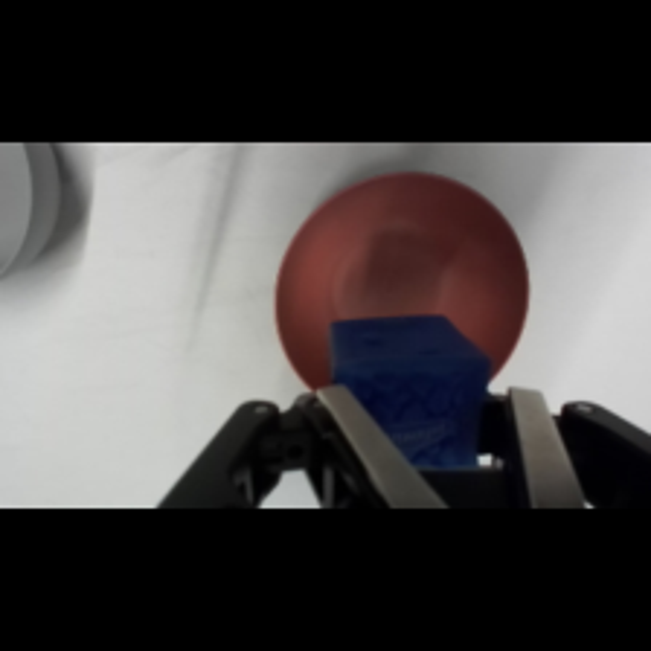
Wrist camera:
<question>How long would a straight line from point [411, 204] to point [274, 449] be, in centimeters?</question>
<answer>21.7</answer>
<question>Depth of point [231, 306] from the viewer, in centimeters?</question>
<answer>30.4</answer>
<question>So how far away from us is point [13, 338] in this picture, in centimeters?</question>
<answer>31.1</answer>
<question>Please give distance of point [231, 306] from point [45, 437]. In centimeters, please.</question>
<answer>22.7</answer>
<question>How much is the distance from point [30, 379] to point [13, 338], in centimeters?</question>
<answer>4.0</answer>
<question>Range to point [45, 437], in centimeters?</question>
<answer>33.7</answer>
